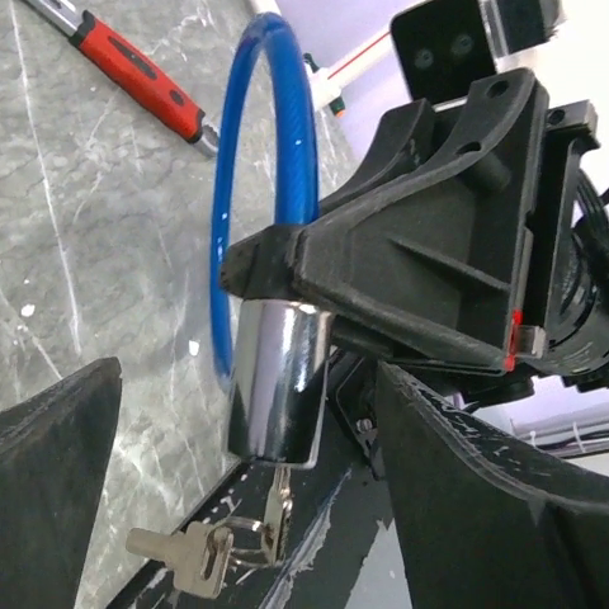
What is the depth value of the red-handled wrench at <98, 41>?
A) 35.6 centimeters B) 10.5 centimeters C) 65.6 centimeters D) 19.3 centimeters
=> A
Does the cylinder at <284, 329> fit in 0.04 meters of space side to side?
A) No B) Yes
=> B
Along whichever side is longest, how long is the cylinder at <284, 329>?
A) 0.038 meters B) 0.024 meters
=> A
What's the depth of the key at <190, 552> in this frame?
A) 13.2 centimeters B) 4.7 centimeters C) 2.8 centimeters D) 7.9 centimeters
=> A
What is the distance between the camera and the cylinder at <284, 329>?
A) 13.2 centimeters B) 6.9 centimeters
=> A
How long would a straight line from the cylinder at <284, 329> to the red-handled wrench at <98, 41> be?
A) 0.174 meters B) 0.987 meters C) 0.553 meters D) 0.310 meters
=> D
